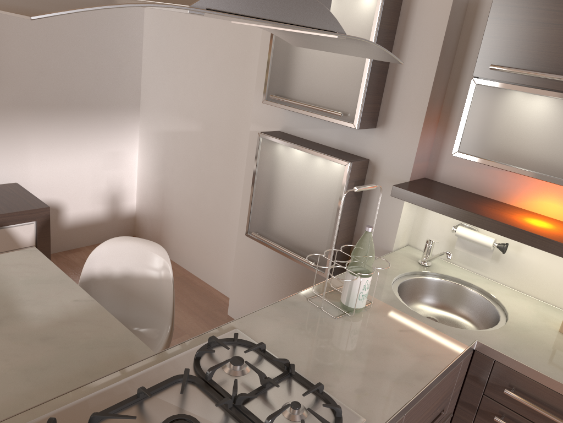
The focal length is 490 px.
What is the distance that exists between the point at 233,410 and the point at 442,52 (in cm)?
163

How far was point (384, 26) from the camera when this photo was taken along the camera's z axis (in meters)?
2.06

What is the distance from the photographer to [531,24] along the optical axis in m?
1.64

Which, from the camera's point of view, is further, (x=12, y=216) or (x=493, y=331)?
(x=12, y=216)

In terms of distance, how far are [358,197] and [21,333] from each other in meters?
1.52

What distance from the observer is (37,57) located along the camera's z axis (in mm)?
3172

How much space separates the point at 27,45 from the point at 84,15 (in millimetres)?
438

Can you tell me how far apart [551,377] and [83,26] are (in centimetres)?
334

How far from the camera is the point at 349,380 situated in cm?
139

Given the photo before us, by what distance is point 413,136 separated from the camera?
216 cm

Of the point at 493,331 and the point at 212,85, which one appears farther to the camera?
the point at 212,85

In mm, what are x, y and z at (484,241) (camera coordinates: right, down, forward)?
(866, 128, 2077)

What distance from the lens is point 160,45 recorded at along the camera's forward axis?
11.6ft

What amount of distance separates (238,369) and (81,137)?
2.79 meters

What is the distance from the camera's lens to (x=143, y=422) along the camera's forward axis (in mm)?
1129

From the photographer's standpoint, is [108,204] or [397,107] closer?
[397,107]

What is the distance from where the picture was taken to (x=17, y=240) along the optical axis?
2.93 m

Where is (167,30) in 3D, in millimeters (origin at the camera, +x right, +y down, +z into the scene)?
(-804, -1279, 3454)

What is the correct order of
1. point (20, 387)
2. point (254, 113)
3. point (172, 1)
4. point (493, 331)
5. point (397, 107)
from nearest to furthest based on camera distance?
point (172, 1) → point (20, 387) → point (493, 331) → point (397, 107) → point (254, 113)

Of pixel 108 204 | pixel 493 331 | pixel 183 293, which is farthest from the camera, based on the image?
pixel 108 204

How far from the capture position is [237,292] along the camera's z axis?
3.16 meters

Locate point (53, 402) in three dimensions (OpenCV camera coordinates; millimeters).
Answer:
(-541, 453, 1156)

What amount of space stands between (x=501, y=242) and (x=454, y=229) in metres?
0.20
